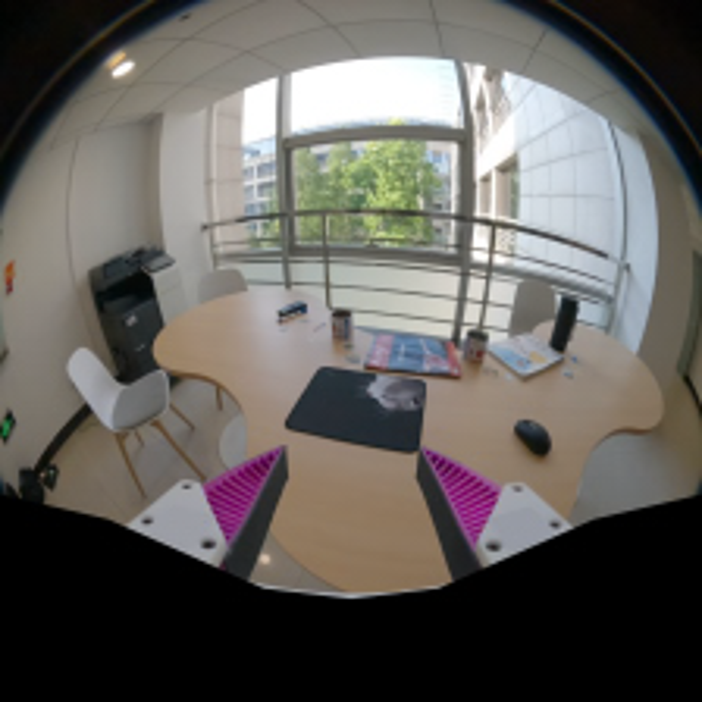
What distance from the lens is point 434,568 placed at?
0.298 meters

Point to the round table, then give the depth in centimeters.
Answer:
(299, 502), 41.9 centimeters

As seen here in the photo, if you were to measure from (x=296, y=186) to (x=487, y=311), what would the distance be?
1.932m

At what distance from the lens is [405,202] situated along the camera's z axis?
187.3cm

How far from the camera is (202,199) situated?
7.011 feet

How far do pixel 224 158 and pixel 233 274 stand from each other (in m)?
1.800

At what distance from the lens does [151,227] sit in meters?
1.837

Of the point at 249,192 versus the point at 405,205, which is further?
the point at 249,192

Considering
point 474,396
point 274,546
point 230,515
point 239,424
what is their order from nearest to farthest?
point 230,515
point 474,396
point 274,546
point 239,424

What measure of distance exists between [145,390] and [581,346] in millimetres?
2091

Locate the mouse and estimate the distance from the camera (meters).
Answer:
(534, 437), 0.475 meters

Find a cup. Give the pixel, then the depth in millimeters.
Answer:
[343,324], 898 millimeters

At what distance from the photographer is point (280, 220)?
7.128 ft

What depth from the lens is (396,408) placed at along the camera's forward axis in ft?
2.057

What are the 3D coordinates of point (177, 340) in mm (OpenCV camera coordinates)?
(-726, -42, 976)

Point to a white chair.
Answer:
(126, 399)

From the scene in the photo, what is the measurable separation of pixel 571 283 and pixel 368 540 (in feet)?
7.962

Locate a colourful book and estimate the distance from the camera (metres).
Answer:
[412, 355], 0.826 metres

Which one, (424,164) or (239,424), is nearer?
(239,424)

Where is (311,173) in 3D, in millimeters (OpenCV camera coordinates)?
(-336, -1496, 1966)

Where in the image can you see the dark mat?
(355, 408)

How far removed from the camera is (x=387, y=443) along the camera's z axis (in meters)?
0.537

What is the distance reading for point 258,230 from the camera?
2.332 meters
